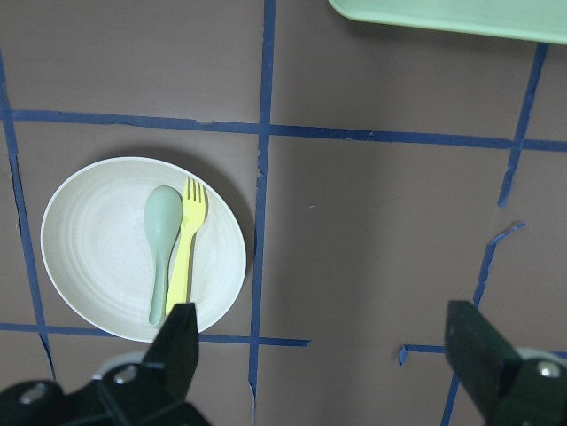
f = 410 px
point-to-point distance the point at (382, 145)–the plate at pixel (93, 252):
30.8 centimetres.
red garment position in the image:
Not in frame.
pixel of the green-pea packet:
Can't see any green-pea packet.
